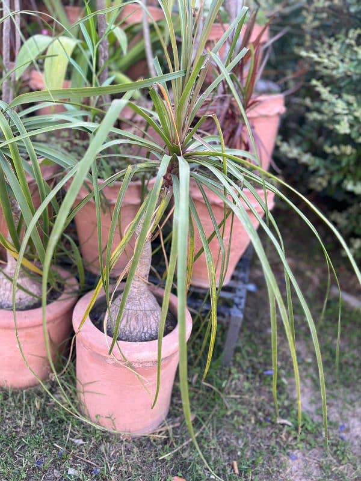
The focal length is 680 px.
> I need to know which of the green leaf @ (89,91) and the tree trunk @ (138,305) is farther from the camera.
The more distant is the tree trunk.
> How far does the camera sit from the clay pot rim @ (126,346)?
Roughly 1.42 m from the viewpoint.
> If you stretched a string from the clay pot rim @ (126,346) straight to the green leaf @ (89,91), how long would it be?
Looks like 0.53 m.
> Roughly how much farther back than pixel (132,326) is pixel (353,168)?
Roughly 0.71 m.
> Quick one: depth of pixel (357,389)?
Somewhere near 1.82 m.
